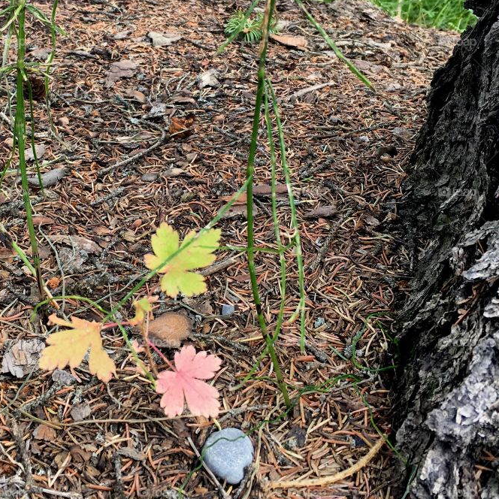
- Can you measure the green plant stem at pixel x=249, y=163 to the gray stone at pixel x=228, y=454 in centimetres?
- 16.9 centimetres
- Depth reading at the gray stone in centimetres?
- 47.8 centimetres
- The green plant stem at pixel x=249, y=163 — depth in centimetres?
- 45.5 centimetres
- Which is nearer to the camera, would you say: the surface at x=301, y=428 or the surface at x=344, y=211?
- the surface at x=301, y=428
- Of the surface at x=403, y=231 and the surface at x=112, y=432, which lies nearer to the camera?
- the surface at x=112, y=432
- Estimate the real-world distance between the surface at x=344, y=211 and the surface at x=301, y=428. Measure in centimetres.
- 20.0 centimetres
